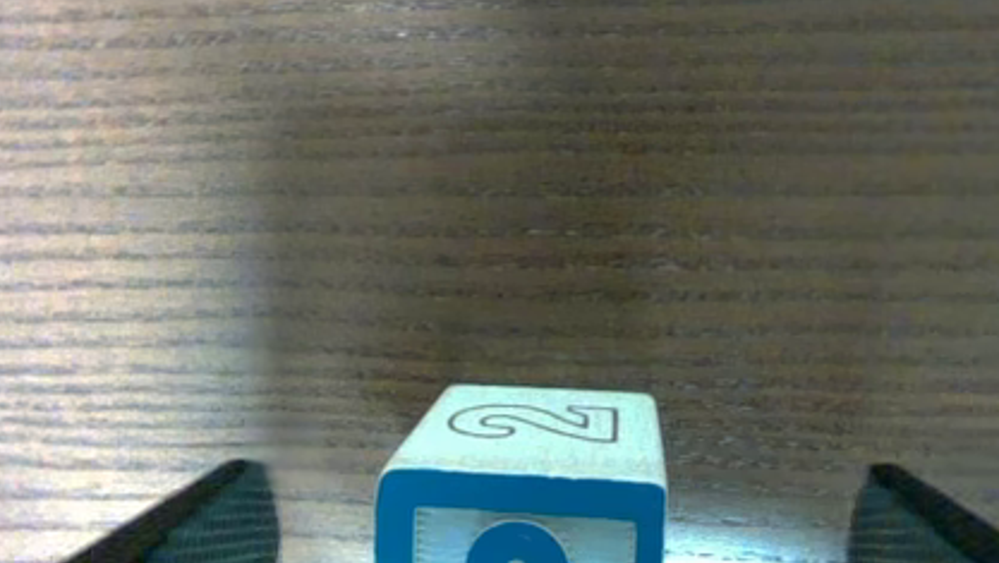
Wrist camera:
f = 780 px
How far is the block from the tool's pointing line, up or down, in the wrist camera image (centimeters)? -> up by 1.3
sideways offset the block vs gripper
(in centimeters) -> left by 0.3
